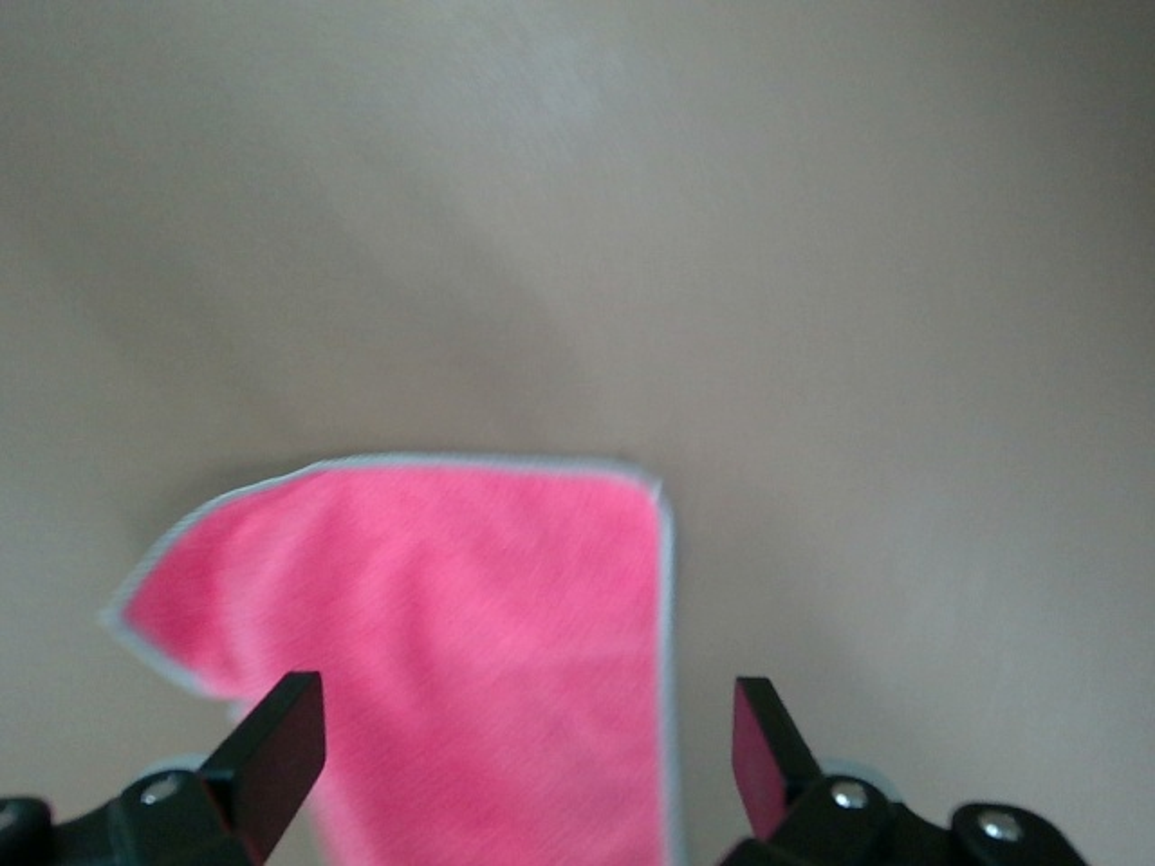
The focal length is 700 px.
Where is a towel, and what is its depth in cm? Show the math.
Pixel: (479, 603)
Endpoints: (148, 660), (670, 660)
Size in pixels = 670 - 148 = 522 px
Real size: about 22.2 cm
Distance = focal length * real size / size in pixels = 700 * 22.2 / 522 = 29.8 cm
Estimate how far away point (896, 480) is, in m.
0.263
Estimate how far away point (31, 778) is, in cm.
31.0
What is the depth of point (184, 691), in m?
0.298
